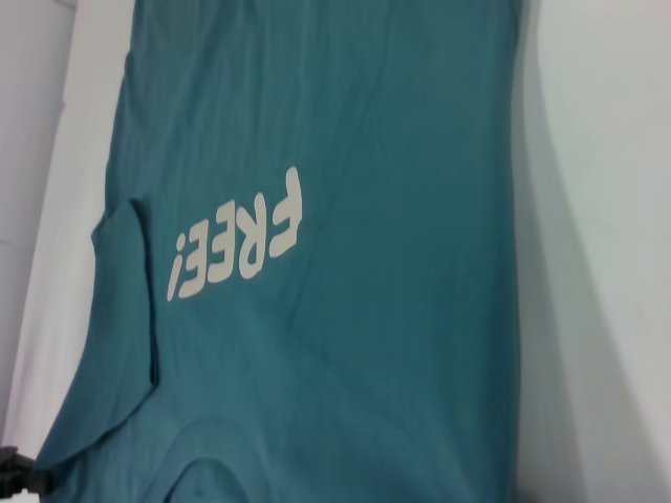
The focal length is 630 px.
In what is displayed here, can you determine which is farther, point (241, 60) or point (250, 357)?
point (241, 60)

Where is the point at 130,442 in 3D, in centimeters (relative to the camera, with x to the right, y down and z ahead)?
(-16.4, 14.5, 49.7)

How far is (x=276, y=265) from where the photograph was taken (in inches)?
14.60

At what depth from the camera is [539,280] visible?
0.824 ft

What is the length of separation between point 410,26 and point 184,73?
11.66 inches

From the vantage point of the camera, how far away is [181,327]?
46.2 cm

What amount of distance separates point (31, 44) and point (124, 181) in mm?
584

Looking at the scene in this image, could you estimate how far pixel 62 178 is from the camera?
34.68 inches

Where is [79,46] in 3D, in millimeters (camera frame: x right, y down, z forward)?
(-391, -312, 957)

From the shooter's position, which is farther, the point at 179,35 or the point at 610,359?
the point at 179,35

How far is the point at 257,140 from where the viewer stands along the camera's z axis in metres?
0.422

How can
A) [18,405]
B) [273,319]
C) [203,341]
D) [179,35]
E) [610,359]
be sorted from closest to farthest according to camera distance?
[610,359] < [273,319] < [203,341] < [179,35] < [18,405]

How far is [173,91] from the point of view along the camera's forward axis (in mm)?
556

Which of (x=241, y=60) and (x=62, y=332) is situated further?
(x=62, y=332)

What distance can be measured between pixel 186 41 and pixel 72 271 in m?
0.322

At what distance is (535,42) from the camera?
263 millimetres

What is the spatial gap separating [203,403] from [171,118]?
10.31 inches

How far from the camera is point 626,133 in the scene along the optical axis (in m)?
0.234

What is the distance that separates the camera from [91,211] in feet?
2.349

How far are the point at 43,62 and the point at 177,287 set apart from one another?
2.476ft

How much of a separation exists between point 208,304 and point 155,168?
181 mm

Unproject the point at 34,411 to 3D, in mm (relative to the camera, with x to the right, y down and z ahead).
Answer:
(-375, 190, 782)

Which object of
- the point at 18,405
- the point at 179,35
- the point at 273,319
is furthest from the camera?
the point at 18,405
